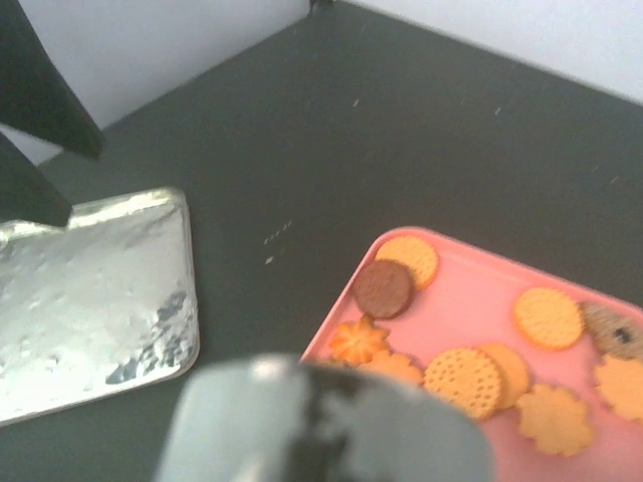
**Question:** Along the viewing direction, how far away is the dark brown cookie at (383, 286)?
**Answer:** Around 30.7 cm.

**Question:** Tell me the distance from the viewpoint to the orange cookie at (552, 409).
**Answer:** Around 26.0 cm.

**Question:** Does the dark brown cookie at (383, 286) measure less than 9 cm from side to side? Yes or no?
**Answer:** Yes.

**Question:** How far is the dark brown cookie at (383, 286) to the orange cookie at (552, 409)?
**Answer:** Around 12.9 cm.

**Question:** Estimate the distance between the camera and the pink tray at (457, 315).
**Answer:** Around 31.5 cm.

